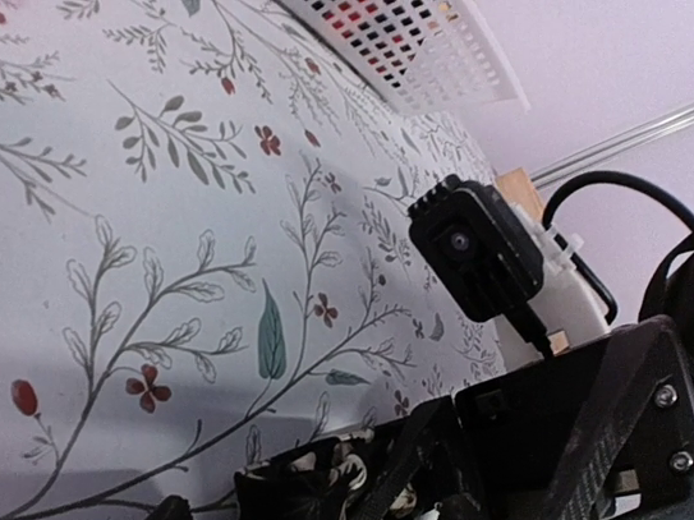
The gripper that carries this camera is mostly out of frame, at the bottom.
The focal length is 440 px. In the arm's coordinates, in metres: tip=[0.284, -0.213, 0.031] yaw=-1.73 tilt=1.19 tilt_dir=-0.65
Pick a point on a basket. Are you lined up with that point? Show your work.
Basket: pixel (427, 51)
Spot straight below the gripper: (315, 518)
Error right in the image ≈ 0.083 m
Error up in the image ≈ 0.282 m
Image right, in the arm's axes = (cos(yaw), sin(yaw)) = (cos(-1.73), sin(-1.73)) = (-0.159, -0.987)
Image up, in the arm's axes = (-sin(yaw), cos(yaw)) = (0.987, -0.159)
Move = error right · image right + error up · image up = 0.083 · (-0.159, -0.987) + 0.282 · (0.987, -0.159) = (0.265, -0.127) m
Goal = tip + move = (0.284, -0.213) + (0.265, -0.127) = (0.549, -0.340) m
Distance to move = √(0.265² + (-0.127)²) = 0.294 m
Lined up (within 0.02 m)? 0.294 ≥ 0.02, so no
